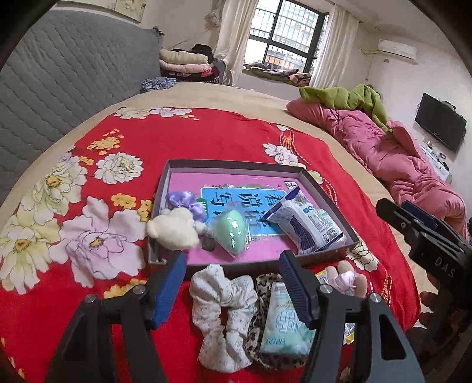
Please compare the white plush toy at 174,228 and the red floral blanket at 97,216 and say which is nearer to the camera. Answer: the white plush toy
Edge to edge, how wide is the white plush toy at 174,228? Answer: 5.6 cm
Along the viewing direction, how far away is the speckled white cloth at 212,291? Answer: 15.8 cm
